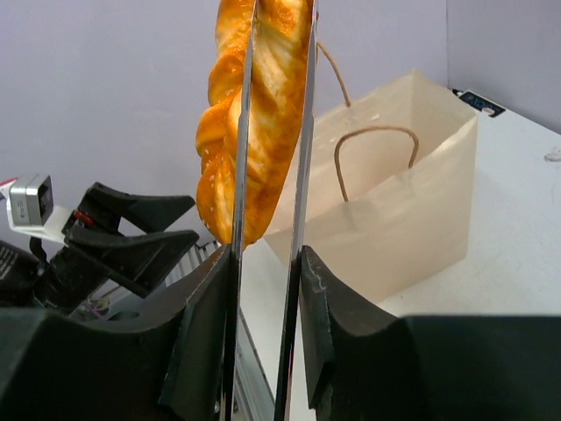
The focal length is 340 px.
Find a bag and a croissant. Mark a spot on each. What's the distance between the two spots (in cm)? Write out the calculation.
Bag: at (390, 190), depth ≈ 35.5 cm
Croissant: at (283, 21), depth ≈ 16.5 cm
Gap across the image ≈ 13.1 cm
Depth gap = 35.5 − 16.5 = 19.0 cm
Straight-line distance = √(gap across the image² + depth gap²) = √(13.1² + 19.0²) = 23.1 cm
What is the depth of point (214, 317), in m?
0.10
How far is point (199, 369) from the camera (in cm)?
8.4
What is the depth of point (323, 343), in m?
0.07
